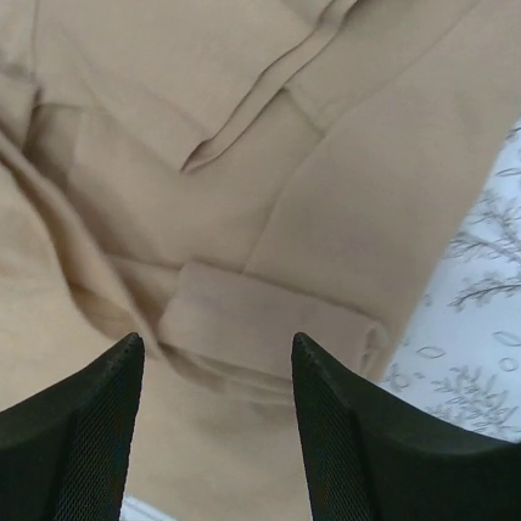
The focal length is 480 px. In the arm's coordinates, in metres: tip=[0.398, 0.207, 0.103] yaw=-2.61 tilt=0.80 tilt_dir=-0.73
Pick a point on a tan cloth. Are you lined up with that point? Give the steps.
Tan cloth: pixel (34, 227)
Going straight down, the gripper lands at: (268, 302)
Gap right in the picture ≈ -0.120 m
Gap up in the picture ≈ 0.035 m
Picture right, in the arm's axes = (cos(yaw), sin(yaw)) = (cos(-2.61), sin(-2.61)) = (-0.862, -0.507)
Picture up, in the arm's axes = (-sin(yaw), cos(yaw)) = (0.507, -0.862)
Move = gap right · picture right + gap up · picture up = -0.120 · (-0.862, -0.507) + 0.035 · (0.507, -0.862) = (0.121, 0.031) m
Target = tip + move = (0.398, 0.207) + (0.121, 0.031) = (0.519, 0.238) m
Length of the move = √(0.121² + 0.031²) = 0.125 m
Lined up (within 0.02 m)? 0.125 ≥ 0.02, so no
